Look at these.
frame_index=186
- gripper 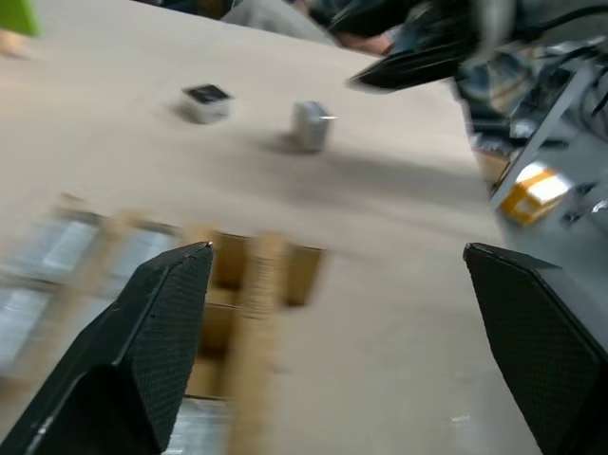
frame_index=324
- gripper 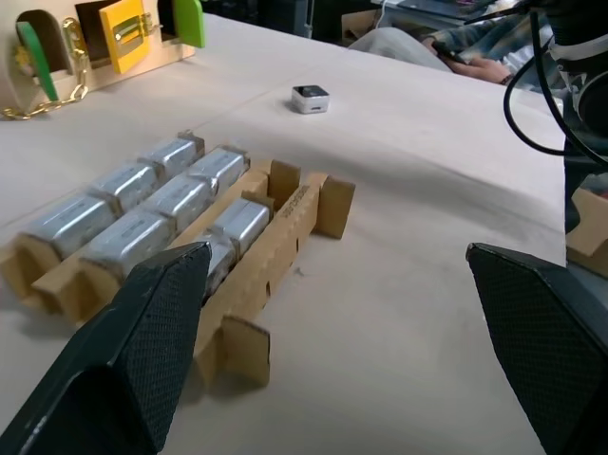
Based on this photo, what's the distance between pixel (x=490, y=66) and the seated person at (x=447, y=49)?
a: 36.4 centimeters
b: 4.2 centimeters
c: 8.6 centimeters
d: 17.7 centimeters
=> d
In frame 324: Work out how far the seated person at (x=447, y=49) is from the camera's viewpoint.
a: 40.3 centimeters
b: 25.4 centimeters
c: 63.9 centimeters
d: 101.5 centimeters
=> d
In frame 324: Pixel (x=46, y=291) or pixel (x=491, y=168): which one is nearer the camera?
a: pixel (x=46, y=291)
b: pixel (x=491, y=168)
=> a
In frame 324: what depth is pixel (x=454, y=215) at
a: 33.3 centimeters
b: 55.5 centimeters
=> a
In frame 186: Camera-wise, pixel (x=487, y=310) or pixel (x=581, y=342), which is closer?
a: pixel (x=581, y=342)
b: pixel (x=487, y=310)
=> a
